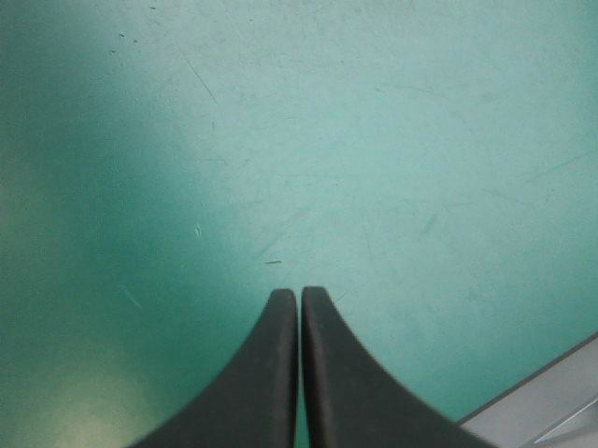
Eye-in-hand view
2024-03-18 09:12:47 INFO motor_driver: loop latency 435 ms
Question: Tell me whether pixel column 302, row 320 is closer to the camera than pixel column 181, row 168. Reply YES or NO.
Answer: YES

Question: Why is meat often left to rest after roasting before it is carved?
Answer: Resting helps the meat keep more of its juices when it is cut.

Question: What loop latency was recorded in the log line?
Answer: The recorded loop latency was 435 ms.

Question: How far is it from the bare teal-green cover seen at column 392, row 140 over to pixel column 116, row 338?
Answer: 214 millimeters

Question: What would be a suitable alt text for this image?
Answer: Dark gripper fingers over a worn, empty teal-green surface.

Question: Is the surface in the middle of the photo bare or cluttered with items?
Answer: It is bare, with only some scuffs and marks on it.

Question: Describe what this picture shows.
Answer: A scuffed teal-green surface fills most of the view, with two dark, narrow gripper fingers reaching in from the bottom and a grey area in the lower right corner.

